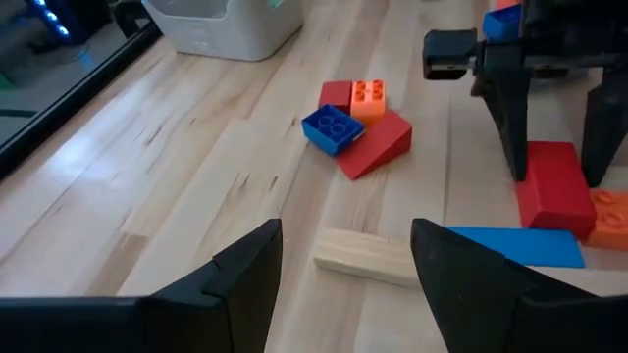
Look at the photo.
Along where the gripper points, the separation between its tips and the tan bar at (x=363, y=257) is 8 cm.
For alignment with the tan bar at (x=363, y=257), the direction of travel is right.
